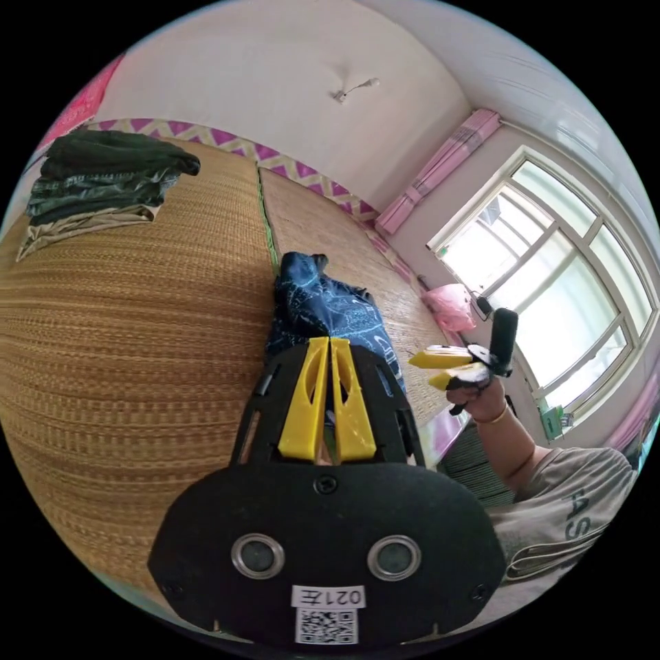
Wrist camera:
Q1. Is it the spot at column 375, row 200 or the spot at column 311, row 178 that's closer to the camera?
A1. the spot at column 311, row 178

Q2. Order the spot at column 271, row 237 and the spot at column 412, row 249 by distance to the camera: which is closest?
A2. the spot at column 271, row 237

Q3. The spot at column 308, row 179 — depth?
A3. around 1.81 m

